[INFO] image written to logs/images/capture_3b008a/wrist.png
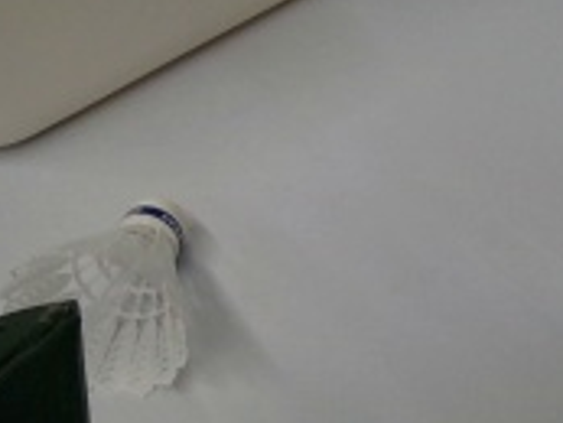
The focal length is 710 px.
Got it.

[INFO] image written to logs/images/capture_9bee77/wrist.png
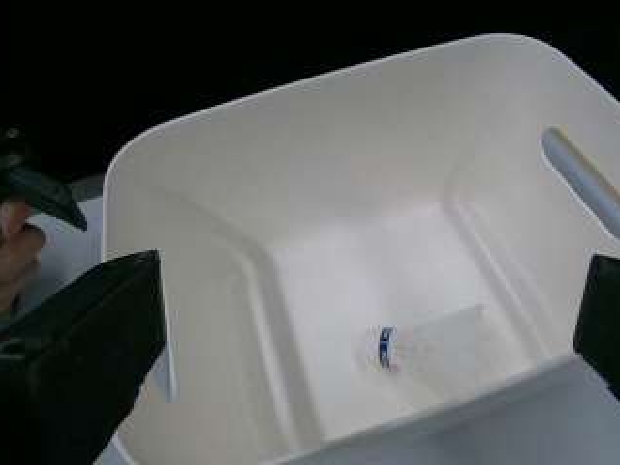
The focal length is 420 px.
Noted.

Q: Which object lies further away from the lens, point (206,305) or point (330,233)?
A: Point (330,233)
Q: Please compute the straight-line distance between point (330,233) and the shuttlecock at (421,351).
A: 0.115 m
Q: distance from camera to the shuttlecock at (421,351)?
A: 0.295 m
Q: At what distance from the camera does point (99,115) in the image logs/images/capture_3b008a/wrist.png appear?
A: 0.387 m
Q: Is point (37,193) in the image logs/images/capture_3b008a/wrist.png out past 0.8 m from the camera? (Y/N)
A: N
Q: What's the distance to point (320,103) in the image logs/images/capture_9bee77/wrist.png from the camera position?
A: 0.251 m
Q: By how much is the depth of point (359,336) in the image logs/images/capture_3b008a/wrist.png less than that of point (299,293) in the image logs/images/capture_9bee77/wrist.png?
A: 0.078 m
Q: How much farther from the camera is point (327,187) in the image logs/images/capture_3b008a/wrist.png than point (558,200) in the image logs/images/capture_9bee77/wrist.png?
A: 0.053 m
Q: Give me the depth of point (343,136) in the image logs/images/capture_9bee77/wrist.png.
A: 0.278 m
